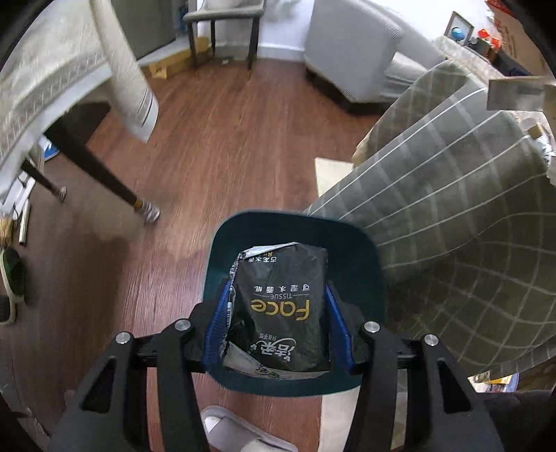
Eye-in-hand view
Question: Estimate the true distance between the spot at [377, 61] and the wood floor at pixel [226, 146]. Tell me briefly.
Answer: I'd say 698mm.

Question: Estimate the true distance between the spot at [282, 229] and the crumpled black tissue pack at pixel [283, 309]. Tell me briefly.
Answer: I'd say 209mm.

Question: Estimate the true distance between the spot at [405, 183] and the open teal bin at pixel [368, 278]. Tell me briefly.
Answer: I'd say 148mm.

